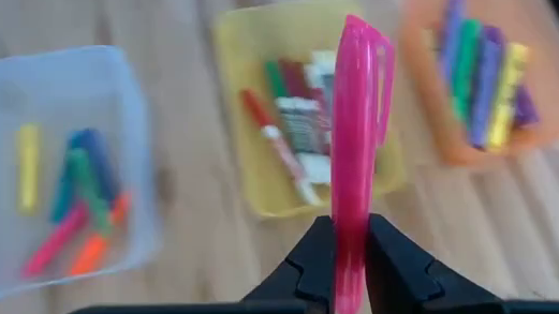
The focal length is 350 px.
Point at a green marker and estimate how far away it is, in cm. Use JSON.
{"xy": [77, 157], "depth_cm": 31.3}
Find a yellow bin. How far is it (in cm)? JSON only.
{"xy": [263, 33], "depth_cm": 33.3}
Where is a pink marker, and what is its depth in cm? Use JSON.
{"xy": [74, 221], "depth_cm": 30.2}
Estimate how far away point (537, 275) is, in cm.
32.4
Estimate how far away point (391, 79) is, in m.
0.360
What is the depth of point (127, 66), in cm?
35.4
